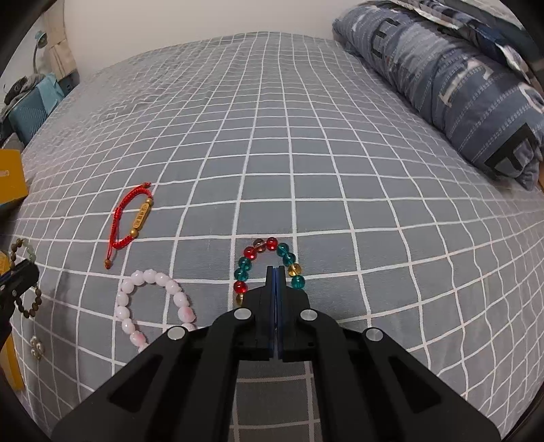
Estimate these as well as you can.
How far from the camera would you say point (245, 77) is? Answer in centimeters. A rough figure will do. 43 cm.
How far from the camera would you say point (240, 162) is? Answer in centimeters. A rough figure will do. 22 cm.
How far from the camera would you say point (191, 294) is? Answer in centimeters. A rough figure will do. 14 cm.
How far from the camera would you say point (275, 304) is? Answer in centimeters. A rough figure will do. 9 cm.
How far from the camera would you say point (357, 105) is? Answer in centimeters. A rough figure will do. 35 cm.
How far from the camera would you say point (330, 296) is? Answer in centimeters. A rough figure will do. 14 cm.
